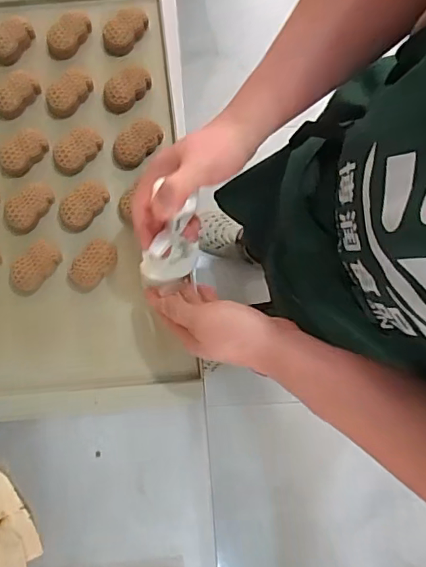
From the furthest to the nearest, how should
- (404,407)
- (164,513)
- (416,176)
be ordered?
(164,513) → (404,407) → (416,176)

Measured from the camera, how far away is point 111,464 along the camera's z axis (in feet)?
1.912

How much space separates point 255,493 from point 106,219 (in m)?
1.419

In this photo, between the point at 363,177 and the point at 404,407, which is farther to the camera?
the point at 404,407

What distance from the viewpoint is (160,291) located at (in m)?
0.547

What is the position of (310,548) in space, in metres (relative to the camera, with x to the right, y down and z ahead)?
(0.288, 0.840, 1.740)

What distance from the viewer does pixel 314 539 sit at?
1.757 m

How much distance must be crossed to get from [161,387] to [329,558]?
4.662ft

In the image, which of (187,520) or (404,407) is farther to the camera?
(187,520)

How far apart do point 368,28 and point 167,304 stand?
0.296 m

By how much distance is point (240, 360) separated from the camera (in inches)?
18.05

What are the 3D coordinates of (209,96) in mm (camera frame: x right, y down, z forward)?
(-20, -636, 1616)

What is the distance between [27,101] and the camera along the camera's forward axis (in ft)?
1.957

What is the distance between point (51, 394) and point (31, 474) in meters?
0.094

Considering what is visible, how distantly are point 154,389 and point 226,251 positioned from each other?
0.863 meters

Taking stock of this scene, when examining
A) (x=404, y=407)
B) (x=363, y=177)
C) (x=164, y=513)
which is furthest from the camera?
(x=164, y=513)

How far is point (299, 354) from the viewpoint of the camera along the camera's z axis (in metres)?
0.434

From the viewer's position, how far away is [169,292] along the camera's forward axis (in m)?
0.549

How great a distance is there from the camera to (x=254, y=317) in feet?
1.463

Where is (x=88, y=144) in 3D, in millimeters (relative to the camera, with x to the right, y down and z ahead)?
(-160, -178, 589)

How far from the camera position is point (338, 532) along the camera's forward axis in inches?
69.77

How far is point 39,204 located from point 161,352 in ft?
0.774

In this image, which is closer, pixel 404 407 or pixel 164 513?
pixel 404 407
